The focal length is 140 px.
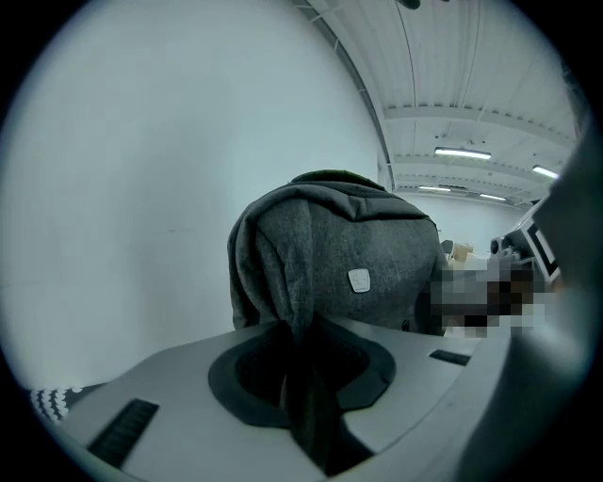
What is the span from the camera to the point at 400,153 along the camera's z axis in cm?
282.7

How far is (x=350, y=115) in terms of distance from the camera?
1.014 meters

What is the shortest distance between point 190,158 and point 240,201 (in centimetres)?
18.0

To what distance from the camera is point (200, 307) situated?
1.081 feet

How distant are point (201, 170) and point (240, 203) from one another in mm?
144

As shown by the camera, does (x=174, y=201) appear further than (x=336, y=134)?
No

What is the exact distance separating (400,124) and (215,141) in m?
3.067

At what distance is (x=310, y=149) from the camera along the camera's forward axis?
62.6 centimetres

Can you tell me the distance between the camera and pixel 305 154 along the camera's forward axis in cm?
60.4

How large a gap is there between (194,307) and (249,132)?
1.798 ft

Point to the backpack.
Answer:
(349, 264)

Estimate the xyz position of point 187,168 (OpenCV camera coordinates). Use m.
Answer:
(-0.279, -0.181, 0.264)

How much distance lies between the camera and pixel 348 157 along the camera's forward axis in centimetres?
102.2

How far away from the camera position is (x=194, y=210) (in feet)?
0.983

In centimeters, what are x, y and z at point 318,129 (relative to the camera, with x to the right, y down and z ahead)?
(8.7, -62.2, 65.7)

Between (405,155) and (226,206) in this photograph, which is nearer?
(226,206)

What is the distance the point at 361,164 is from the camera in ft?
4.366

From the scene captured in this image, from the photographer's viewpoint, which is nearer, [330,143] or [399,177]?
[330,143]
